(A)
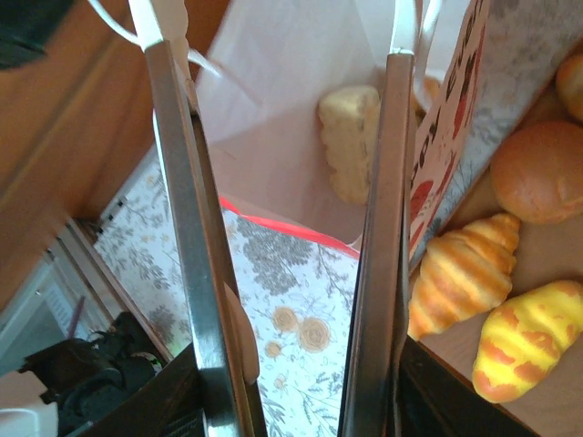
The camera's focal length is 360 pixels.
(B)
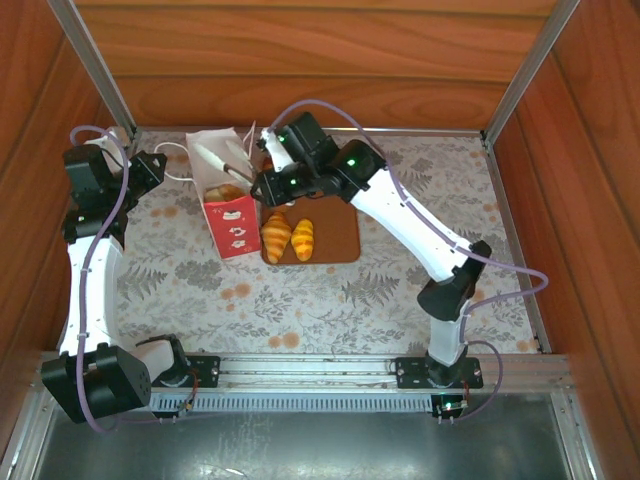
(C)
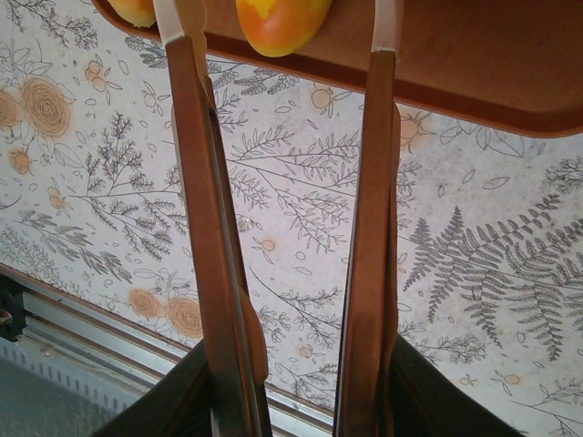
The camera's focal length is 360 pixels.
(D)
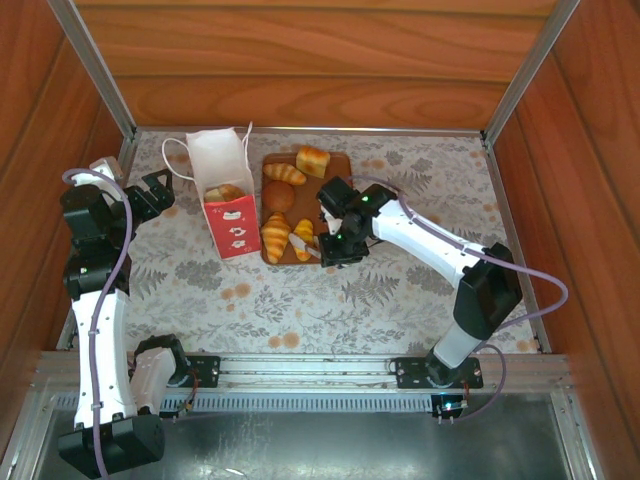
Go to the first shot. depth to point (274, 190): 28.6 cm.
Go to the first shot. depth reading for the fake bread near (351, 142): 31.9 cm.
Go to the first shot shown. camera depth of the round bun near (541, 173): 30.7 cm.
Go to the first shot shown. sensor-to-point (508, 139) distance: 34.0 cm.
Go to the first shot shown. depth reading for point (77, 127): 52.7 cm.
